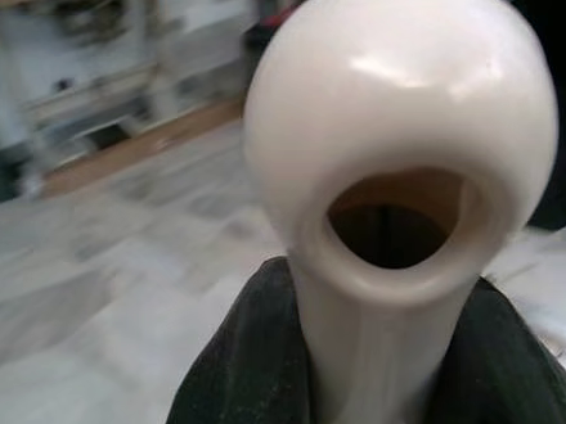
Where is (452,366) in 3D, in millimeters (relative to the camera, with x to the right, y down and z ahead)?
(23, 21, 69)

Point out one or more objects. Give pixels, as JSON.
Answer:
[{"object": "cream broom handle", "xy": [399, 179]}]

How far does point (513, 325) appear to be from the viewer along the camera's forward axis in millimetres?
69

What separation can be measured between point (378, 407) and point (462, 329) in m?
0.016

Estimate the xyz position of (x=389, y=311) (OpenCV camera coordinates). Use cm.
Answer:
(1.2, 1.1, 5.9)

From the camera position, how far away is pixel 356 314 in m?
0.060

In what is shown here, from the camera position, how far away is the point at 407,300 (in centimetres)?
5.9

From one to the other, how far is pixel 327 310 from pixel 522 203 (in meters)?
0.027

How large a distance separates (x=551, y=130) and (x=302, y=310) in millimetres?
38

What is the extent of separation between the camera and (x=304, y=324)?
0.067 meters

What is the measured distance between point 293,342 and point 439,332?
0.019 m

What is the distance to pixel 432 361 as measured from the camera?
6.6cm

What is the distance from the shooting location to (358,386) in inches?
2.70

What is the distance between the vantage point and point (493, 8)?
0.210 feet

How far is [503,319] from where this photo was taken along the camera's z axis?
0.228 ft
